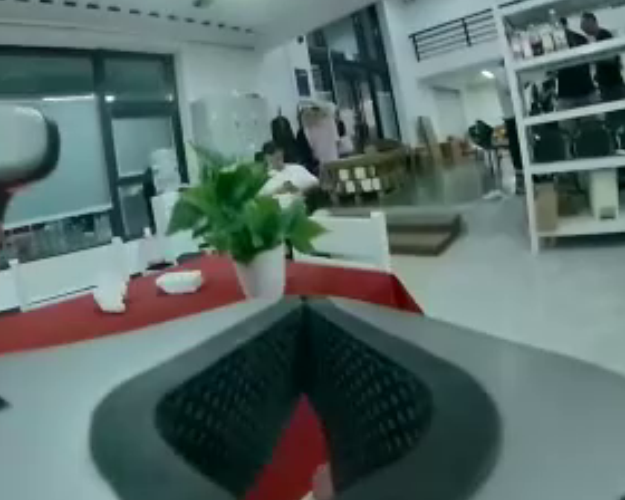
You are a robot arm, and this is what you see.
Is the surface at <56, 237> or the surface at <206, 52> the nearer one? Tell me briefly.
Answer:
The surface at <56, 237>, by the look of it.
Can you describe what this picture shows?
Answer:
A gripper's dark textured jaws point toward a red-covered table with a leafy potted plant and some white items on it, in a bright room with a seated person and white shelving in the background.
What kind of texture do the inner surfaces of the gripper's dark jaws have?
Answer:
They have a grid-like texture of small, repeated raised or recessed marks.
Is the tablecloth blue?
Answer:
No, it's red.
Estimate the distance between the camera and the plant near <248, 219>. Tell me briefly.
Answer:
0.56 m.
